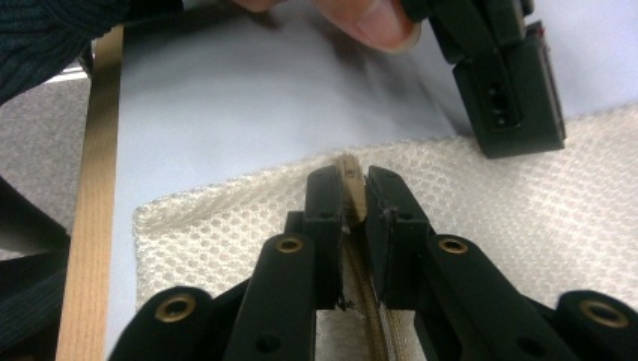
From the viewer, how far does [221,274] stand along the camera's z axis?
0.099 m

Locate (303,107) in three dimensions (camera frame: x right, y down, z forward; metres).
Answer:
(-0.007, -0.031, 0.140)

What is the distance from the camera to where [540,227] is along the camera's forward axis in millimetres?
113

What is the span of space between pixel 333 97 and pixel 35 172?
39.03 inches

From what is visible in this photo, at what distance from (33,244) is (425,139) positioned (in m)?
0.341

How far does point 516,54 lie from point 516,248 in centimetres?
6.3

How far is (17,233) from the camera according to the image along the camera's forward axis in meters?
0.274

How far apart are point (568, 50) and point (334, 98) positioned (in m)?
0.114

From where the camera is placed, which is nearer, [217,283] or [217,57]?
[217,283]

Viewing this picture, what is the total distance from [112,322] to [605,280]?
15.8cm

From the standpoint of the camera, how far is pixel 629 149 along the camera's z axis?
12.3cm

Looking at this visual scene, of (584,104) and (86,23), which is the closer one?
(86,23)

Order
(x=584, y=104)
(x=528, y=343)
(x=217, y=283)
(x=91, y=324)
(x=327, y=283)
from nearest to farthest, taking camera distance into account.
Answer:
1. (x=528, y=343)
2. (x=327, y=283)
3. (x=217, y=283)
4. (x=91, y=324)
5. (x=584, y=104)

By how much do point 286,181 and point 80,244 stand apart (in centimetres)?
9.1

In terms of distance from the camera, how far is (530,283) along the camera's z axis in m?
0.097

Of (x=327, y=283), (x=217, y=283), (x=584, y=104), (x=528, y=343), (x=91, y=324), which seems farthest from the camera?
(x=584, y=104)

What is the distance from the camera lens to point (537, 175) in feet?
0.396

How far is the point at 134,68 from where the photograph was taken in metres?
0.152

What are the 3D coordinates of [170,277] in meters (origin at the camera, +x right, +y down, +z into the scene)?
(-0.047, 0.031, 0.103)

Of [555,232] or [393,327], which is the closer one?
[393,327]

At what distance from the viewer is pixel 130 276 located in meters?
0.108

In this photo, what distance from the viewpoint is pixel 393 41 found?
0.091 meters

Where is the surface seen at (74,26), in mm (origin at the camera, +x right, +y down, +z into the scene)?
(-85, -54, 114)
